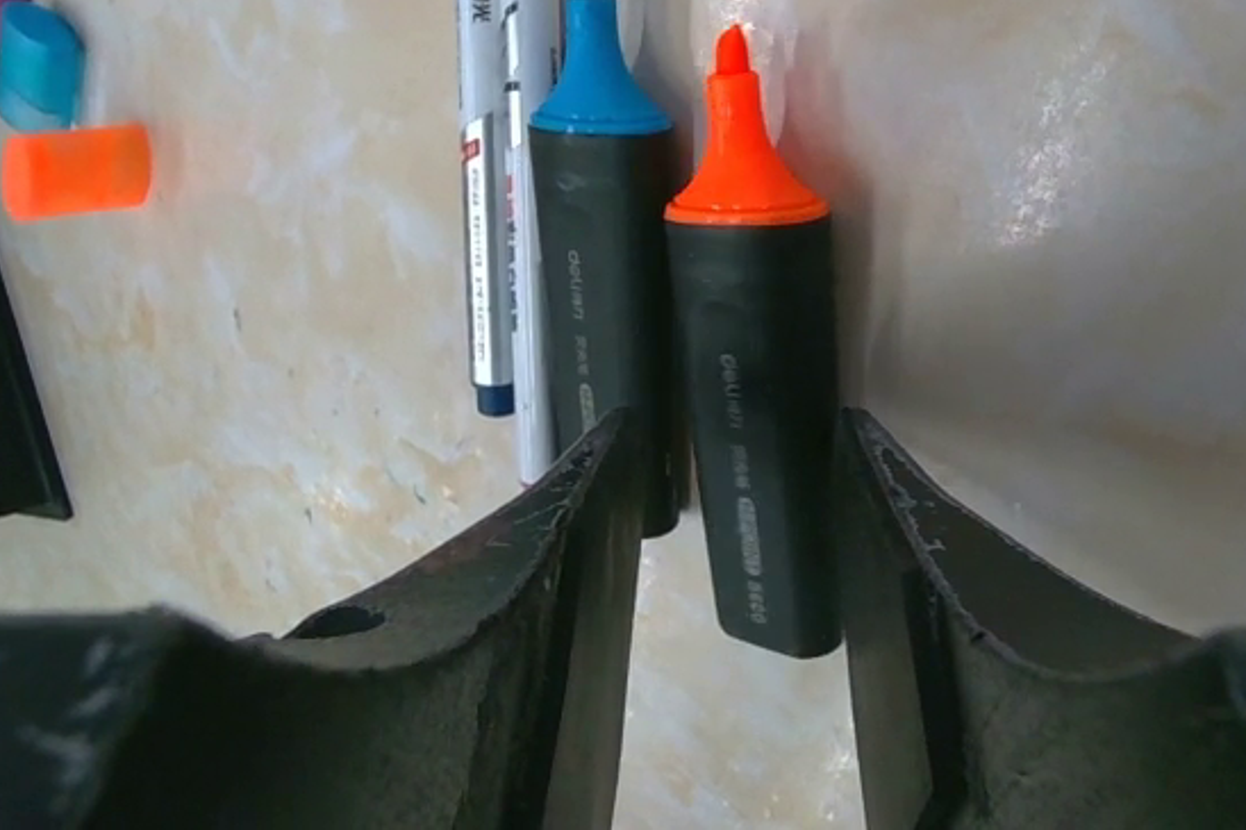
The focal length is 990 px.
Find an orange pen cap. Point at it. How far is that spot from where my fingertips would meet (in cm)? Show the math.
Where the fingertips would meet: at (740, 427), depth ≈ 14.9 cm
Orange pen cap: at (73, 171), depth ≈ 25.8 cm
Ahead = object depth - fingertip depth = 25.8 - 14.9 = 10.9 cm
Right of the fingertips ≈ -18.0 cm
Down from the fingertips ≈ -5.2 cm
Straight-line distance = √(ahead² + right² + down²) = √(10.9² + (-18.0)² + (-5.2)²) = 21.7 cm
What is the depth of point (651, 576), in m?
0.194
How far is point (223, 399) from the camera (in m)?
0.278
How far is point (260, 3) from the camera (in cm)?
22.6
